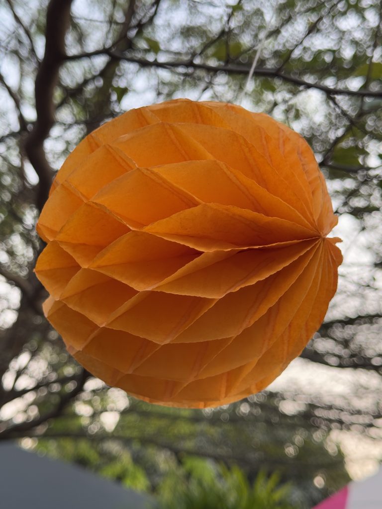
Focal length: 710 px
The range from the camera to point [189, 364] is forty-six centimetres.
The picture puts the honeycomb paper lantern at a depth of forty-six centimetres.
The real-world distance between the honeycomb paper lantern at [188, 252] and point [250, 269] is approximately four centimetres.
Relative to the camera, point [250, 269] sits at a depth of forty-five centimetres.
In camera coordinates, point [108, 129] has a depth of forty-eight centimetres.
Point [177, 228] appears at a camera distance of forty-three centimetres.
